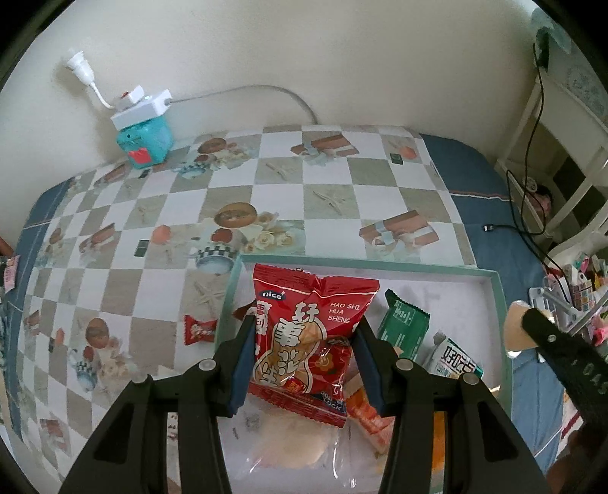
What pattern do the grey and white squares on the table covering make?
A checkered pattern
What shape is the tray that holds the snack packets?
Rectangular
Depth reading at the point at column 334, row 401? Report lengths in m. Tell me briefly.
Maybe 0.106 m.
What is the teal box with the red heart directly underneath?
The teal box is under a white power strip.
